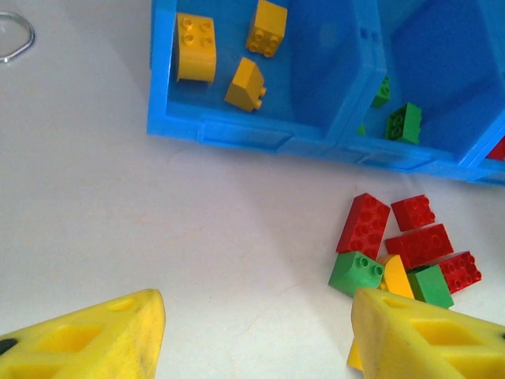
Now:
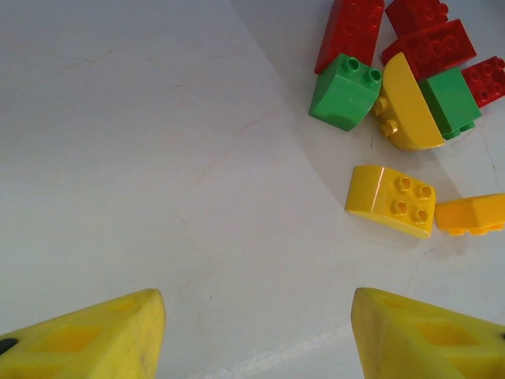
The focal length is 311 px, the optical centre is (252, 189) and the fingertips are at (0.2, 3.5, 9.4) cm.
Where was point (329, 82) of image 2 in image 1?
[346, 270]
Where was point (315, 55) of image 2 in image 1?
[337, 238]
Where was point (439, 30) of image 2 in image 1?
[427, 230]
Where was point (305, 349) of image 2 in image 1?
out of view
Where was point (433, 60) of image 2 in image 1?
[421, 253]
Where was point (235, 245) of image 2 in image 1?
out of view
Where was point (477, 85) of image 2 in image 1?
[453, 276]
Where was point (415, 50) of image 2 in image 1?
[409, 245]
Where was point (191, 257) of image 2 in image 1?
out of view
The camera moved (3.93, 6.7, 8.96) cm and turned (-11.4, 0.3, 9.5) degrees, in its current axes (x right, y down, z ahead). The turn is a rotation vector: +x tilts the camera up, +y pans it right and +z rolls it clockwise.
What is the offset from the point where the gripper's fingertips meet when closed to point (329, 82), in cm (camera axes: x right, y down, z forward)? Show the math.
Match in image 1: (346, 270)
Lens distortion: small
Without the rotation = (346, 270) rotated by (11.4, -0.3, -9.5) degrees = (349, 191)
Disparity in y = 191 - 82 = 109 px
Pixels from centre = 191 - 189 = 2 px
Depth = (focal length · move down - pixels from centre · move ahead) / disparity = (311 · 6.7 - 2 · 8.96) / 109 = (2083.7 - 17.92) / 109 = 2065.78 / 109 = 19.0 cm
Right of the camera = (x - centre x) · depth / focal length = (329 - 252) · 19.0 / 311 = 4.7 cm
Down from the camera = (y - centre y) · depth / focal length = (82 - 189) · 19.0 / 311 = -6.5 cm
Offset = (right, down, depth) - fingertips = (4.7, -6.5, 19.0) - (0.2, 3.5, 9.4) = (4.5, -10.0, 9.6) cm
Is that point where the fingertips would close? no
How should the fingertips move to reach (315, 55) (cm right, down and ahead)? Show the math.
Match in image 1: (337, 238)
Lens distortion: small
Without the rotation = (337, 238) rotated by (11.4, -0.3, -9.5) degrees = (336, 162)
Disparity in y = 162 - 55 = 107 px
Pixels from centre = 162 - 189 = -27 px
Depth = (focal length · move down - pixels from centre · move ahead) / disparity = (311 · 6.7 - (-27) · 8.96) / 107 = (2083.7 - (-241.92)) / 107 = 2325.62 / 107 = 21.7 cm
Right of the camera = (x - centre x) · depth / focal length = (315 - 252) · 21.7 / 311 = 4.4 cm
Down from the camera = (y - centre y) · depth / focal length = (55 - 189) · 21.7 / 311 = -9.3 cm
Offset = (right, down, depth) - fingertips = (4.4, -9.3, 21.7) - (0.2, 3.5, 9.4) = (4.2, -12.8, 12.3) cm
Is that point where the fingertips would close? no
